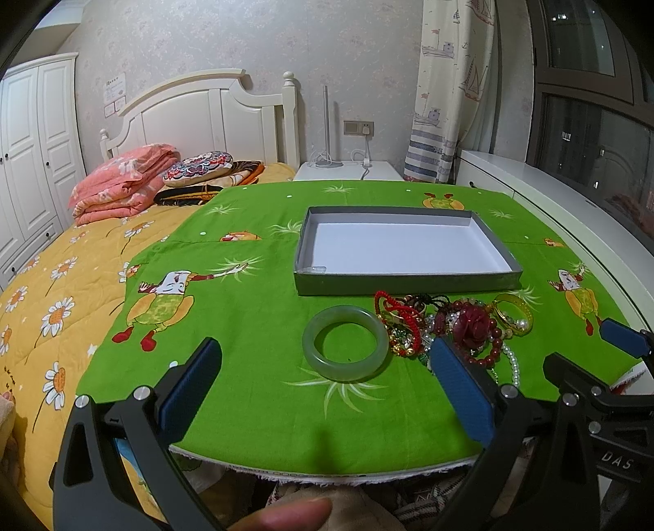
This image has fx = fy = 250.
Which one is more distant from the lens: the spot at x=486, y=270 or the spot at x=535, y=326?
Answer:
The spot at x=486, y=270, it's more distant.
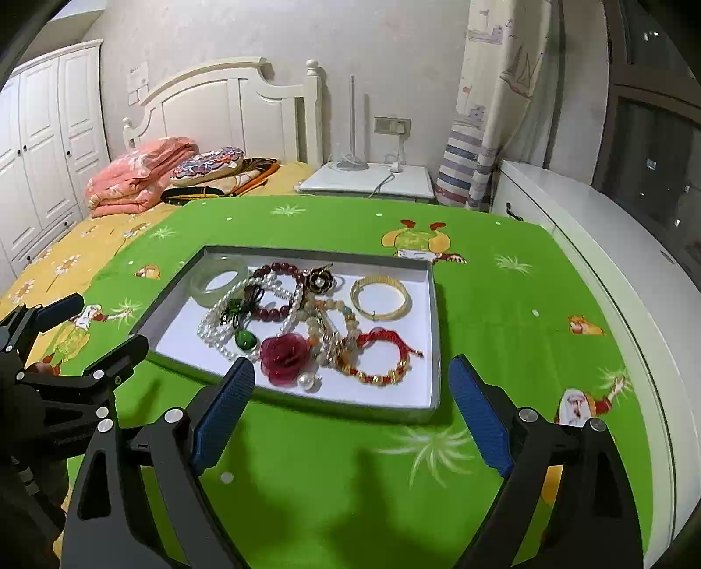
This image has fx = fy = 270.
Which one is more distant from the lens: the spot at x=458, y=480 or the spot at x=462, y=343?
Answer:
The spot at x=462, y=343, it's more distant.
